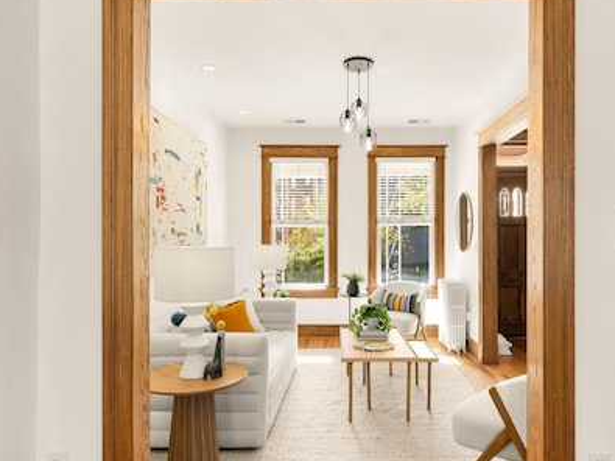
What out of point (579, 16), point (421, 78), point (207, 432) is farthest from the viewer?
point (421, 78)

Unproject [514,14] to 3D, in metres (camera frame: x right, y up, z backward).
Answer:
(1.31, 1.36, -3.18)

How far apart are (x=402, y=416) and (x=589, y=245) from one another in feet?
7.53

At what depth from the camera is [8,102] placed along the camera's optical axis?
1880mm

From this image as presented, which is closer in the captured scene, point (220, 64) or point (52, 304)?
point (52, 304)

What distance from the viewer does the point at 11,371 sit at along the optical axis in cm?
188

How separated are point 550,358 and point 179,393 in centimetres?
176

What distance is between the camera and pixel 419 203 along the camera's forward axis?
6.93 m

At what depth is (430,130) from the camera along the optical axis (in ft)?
22.2

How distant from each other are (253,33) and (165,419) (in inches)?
102

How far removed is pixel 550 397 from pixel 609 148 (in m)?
0.97

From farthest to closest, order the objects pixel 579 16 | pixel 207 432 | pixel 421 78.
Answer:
pixel 421 78 → pixel 207 432 → pixel 579 16

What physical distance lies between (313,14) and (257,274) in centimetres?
416

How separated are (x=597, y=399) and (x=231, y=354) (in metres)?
2.07

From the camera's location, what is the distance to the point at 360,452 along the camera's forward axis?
312cm

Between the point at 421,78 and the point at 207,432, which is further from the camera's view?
the point at 421,78

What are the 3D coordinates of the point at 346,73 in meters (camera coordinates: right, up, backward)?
(0.35, 1.36, -4.46)

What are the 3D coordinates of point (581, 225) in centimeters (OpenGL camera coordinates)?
(104, 2, -188)

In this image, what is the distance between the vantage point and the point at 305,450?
125 inches

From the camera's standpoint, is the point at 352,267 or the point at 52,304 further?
the point at 352,267

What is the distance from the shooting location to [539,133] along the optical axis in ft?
6.26

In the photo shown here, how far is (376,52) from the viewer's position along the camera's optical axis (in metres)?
3.89

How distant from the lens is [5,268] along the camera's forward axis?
1857 mm
